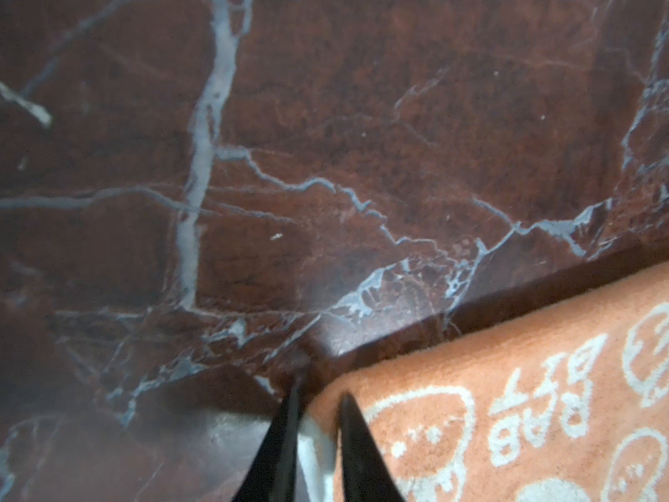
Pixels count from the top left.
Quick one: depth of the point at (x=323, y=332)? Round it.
9 cm
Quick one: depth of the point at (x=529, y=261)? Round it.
11 cm
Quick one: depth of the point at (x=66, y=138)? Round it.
6 cm
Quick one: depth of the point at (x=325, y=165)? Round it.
8 cm
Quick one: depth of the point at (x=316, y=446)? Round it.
10 cm
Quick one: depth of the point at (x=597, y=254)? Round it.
12 cm
